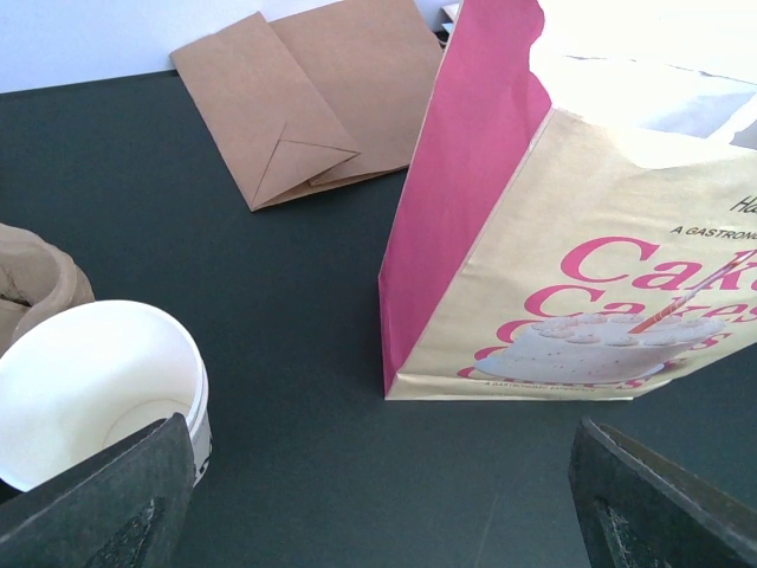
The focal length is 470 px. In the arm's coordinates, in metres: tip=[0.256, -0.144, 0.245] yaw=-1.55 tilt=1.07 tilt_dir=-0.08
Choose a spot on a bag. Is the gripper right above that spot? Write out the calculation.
Bag: pixel (571, 257)
Where the gripper would land: (320, 557)
Offset right in the picture ≈ 0.077 m
Offset up in the picture ≈ 0.082 m
Picture right, in the arm's axes = (cos(yaw), sin(yaw)) = (cos(-1.55), sin(-1.55)) = (0.021, -1.000)
Picture up, in the arm's axes = (-sin(yaw), cos(yaw)) = (1.000, 0.021)
Move = offset right × picture right + offset up × picture up = 0.077 × (0.021, -1.000) + 0.082 × (1.000, 0.021) = (0.084, -0.075) m
Target = tip + move = (0.256, -0.144) + (0.084, -0.075) = (0.340, -0.219) m
Distance to move = √(0.084² + (-0.075)²) = 0.113 m
Lined up (within 0.02 m)? 0.113 ≥ 0.02, so no
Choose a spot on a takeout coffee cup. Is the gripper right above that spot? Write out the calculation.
Takeout coffee cup: pixel (109, 367)
Where the gripper would land: (320, 557)
Offset right in the picture ≈ -0.125 m
Offset up in the picture ≈ 0.081 m
Picture right, in the arm's axes = (cos(yaw), sin(yaw)) = (cos(-1.55), sin(-1.55)) = (0.021, -1.000)
Picture up, in the arm's axes = (-sin(yaw), cos(yaw)) = (1.000, 0.021)
Move = offset right × picture right + offset up × picture up = -0.125 × (0.021, -1.000) + 0.081 × (1.000, 0.021) = (0.078, 0.127) m
Target = tip + move = (0.256, -0.144) + (0.078, 0.127) = (0.334, -0.017) m
Distance to move = √(0.078² + 0.127²) = 0.149 m
Lined up (within 0.02 m)? 0.149 ≥ 0.02, so no
